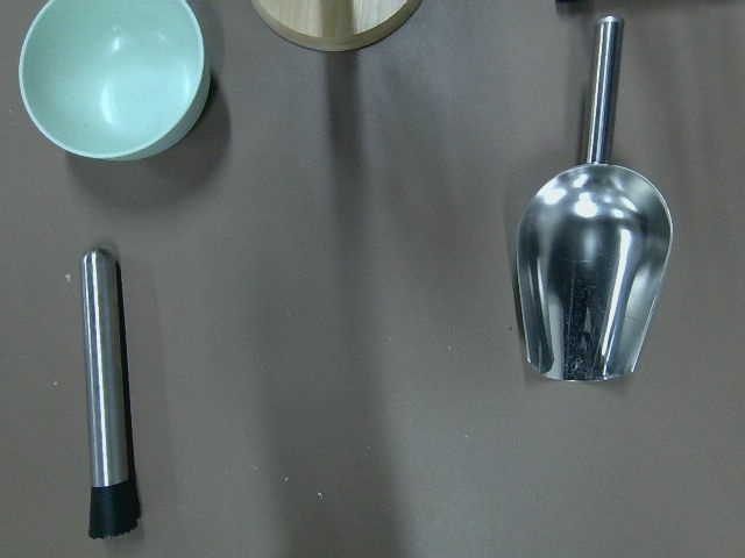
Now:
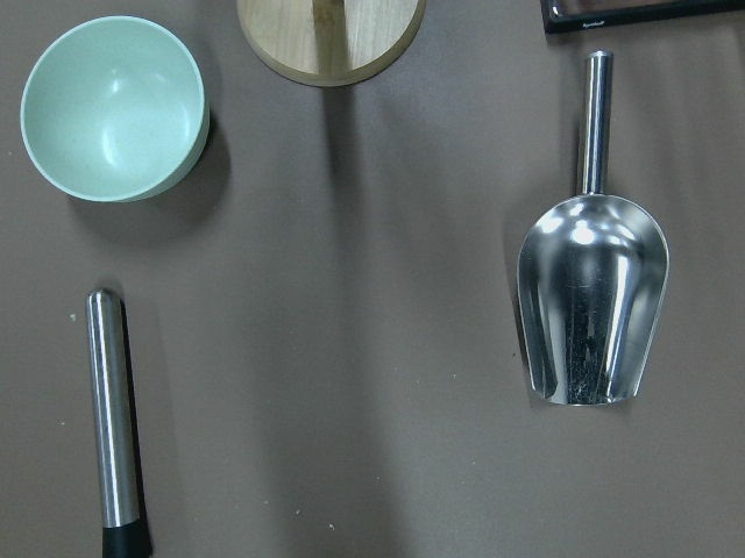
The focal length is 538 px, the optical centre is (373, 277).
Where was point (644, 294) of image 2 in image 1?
[645, 269]
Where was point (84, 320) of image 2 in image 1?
[79, 280]
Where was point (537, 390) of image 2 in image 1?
[533, 364]
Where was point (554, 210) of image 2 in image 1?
[557, 180]
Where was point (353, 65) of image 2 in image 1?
[357, 29]
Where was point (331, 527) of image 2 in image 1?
[320, 495]
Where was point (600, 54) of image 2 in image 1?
[610, 19]
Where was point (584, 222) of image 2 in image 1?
[588, 194]
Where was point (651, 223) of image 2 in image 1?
[655, 196]
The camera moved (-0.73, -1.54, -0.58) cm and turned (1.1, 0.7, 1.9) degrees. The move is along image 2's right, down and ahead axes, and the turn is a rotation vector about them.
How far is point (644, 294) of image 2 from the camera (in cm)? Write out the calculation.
Same point in image 1: (645, 269)
Lens distortion: small
Without the rotation = (645, 269) rotated by (-1.1, -0.7, -1.9) degrees = (636, 270)
Parallax in y = 270 − 294 = -24 px
Pixels from centre = 270 − 277 = -7 px
Depth = (focal length × move down − pixels from centre × move ahead) ÷ parallax = (538 × (-1.54) − (-7) × (-0.58)) ÷ (-24) = (-828.52 − 4.06) ÷ (-24) = -832.58 ÷ (-24) = 34.7 cm
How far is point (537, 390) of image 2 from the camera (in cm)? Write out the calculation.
Same point in image 1: (533, 364)
Lens distortion: small
Without the rotation = (533, 364) rotated by (-1.1, -0.7, -1.9) degrees = (529, 369)
Parallax in y = 369 − 390 = -21 px
Pixels from centre = 369 − 277 = 92 px
Depth = (focal length × move down − pixels from centre × move ahead) ÷ parallax = (538 × (-1.54) − 92 × (-0.58)) ÷ (-21) = (-828.52 − (-53.36)) ÷ (-21) = -775.16 ÷ (-21) = 36.9 cm
